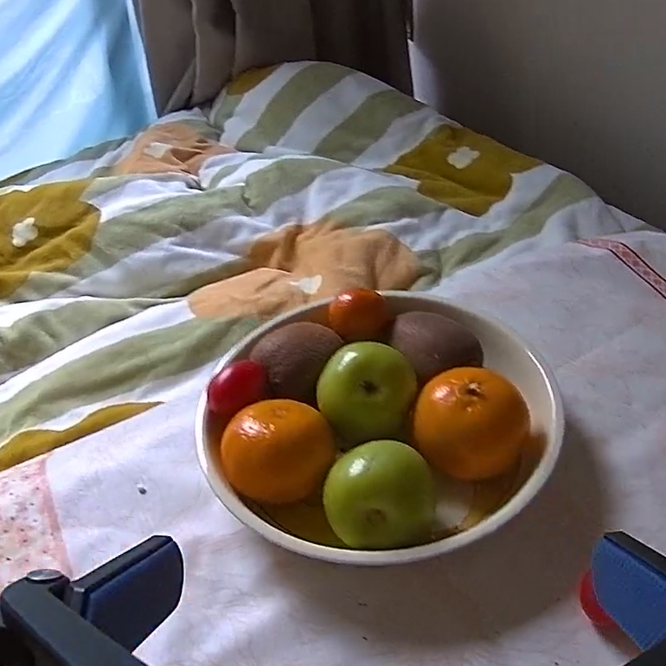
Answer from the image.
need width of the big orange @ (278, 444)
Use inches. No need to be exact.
2 in wide.
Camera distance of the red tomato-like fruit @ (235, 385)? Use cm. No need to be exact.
About 34 cm.
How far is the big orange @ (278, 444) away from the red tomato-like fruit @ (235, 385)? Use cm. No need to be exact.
About 5 cm.
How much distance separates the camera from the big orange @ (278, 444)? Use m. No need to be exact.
0.31 m or so.
